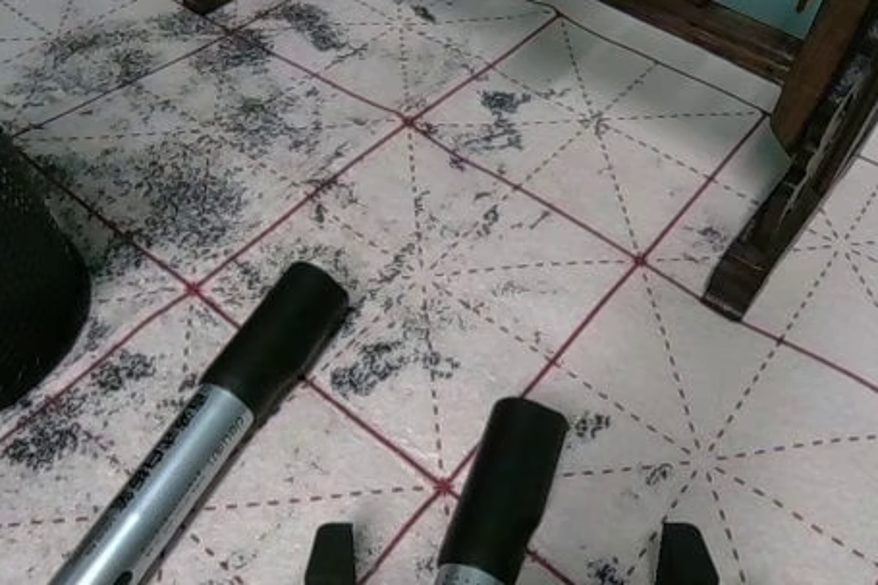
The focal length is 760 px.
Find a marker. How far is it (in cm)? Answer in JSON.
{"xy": [276, 344], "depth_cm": 20.5}
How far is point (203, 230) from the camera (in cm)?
24.6
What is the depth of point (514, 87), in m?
0.30
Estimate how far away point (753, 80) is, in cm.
30.9
